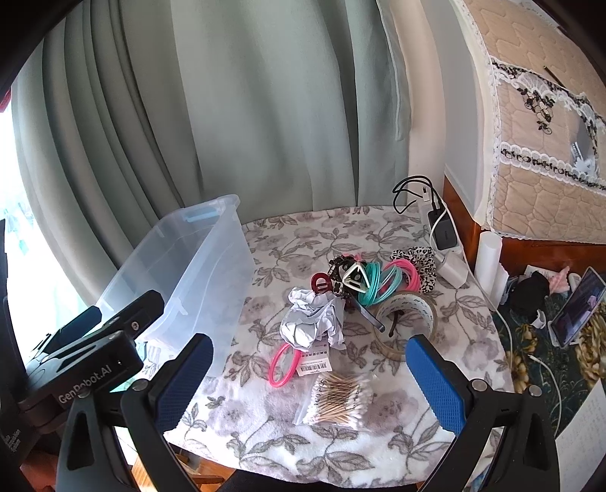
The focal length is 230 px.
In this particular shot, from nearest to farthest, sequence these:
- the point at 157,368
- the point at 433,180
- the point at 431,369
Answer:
1. the point at 431,369
2. the point at 157,368
3. the point at 433,180

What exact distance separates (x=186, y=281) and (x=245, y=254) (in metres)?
0.21

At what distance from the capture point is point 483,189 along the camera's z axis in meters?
0.29

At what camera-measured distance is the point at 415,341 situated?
0.10m

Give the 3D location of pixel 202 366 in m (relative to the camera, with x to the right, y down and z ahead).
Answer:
(-0.047, 0.045, 0.090)

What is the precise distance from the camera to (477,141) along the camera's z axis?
25.3 cm

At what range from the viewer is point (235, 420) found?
0.866ft

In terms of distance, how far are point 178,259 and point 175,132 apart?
31.3 cm

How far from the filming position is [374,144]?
43.1 cm

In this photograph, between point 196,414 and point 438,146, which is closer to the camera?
point 196,414

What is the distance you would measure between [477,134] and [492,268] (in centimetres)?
22.0

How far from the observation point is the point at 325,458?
207 millimetres

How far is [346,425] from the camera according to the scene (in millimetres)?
227

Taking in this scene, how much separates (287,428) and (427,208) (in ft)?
1.51

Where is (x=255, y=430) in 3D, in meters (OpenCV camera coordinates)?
(-0.069, 0.220, 0.250)

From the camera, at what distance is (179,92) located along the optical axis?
0.36 metres

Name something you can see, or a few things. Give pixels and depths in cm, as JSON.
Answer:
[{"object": "tape roll", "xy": [407, 316], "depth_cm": 33.0}, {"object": "leopard scrunchie", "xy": [422, 265], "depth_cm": 36.0}]

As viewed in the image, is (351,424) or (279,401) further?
(279,401)
